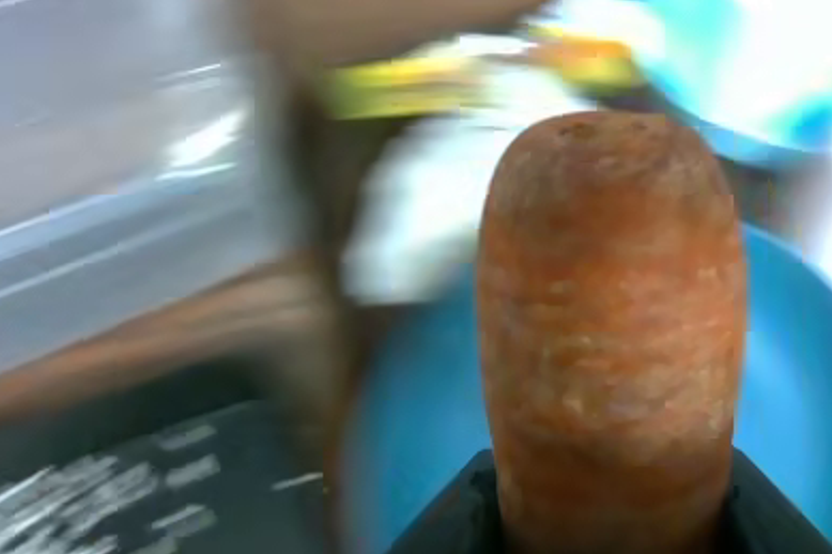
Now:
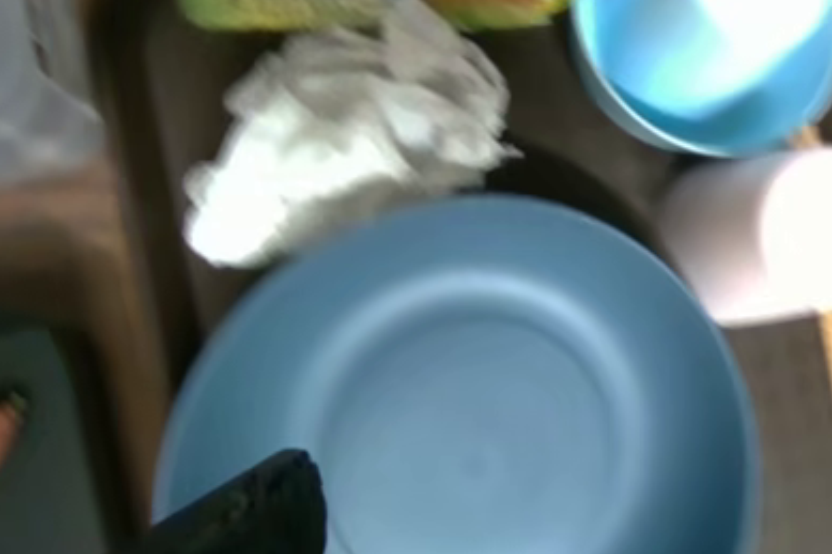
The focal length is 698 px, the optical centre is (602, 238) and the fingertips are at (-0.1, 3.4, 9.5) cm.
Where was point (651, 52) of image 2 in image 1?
[722, 82]
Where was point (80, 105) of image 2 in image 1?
[273, 207]
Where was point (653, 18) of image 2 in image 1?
[715, 48]
